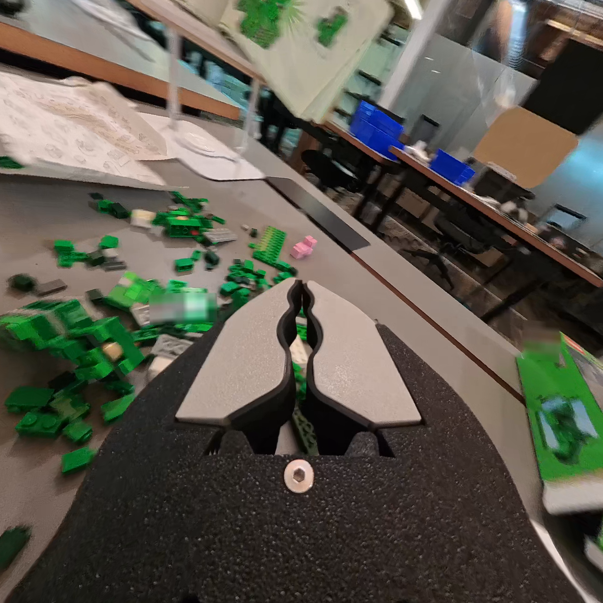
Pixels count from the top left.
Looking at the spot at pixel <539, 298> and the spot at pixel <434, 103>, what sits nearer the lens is the spot at pixel <434, 103>.
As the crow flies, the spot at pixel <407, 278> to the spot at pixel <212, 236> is 0.37 m.
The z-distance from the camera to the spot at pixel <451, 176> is 1.50 m.
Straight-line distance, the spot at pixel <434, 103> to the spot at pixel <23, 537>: 4.21 m.
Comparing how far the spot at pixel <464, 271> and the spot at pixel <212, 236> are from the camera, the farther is the spot at pixel <464, 271>.
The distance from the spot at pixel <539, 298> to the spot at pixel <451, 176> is 3.32 m.
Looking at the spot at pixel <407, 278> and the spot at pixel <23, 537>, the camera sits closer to the spot at pixel <23, 537>.
